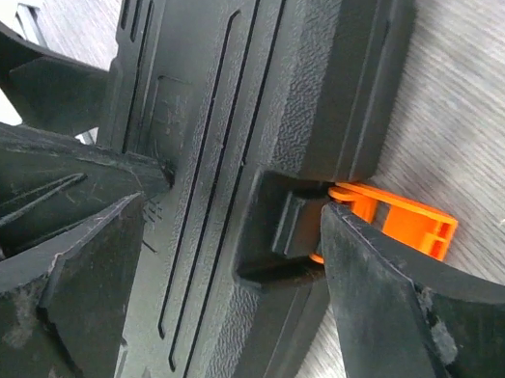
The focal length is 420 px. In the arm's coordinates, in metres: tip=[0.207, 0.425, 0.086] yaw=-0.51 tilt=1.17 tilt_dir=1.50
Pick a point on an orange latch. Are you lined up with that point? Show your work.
Orange latch: at (419, 226)
Going straight down, the gripper lands at: (239, 207)
Gap right in the picture ≈ 0.044 m
Gap up in the picture ≈ -0.007 m
Picture right, in the arm's axes = (cos(yaw), sin(yaw)) = (cos(-0.51), sin(-0.51)) = (0.873, -0.488)
Picture up, in the arm's axes = (-sin(yaw), cos(yaw)) = (0.488, 0.873)
Move = gap right × picture right + gap up × picture up = 0.044 × (0.873, -0.488) + (-0.007) × (0.488, 0.873) = (0.035, -0.028) m
Goal = tip + move = (0.207, 0.425) + (0.035, -0.028) = (0.242, 0.397) m
Length of the move = √(0.035² + (-0.028)²) = 0.045 m
Lined up (within 0.02 m)? 0.045 ≥ 0.02, so no
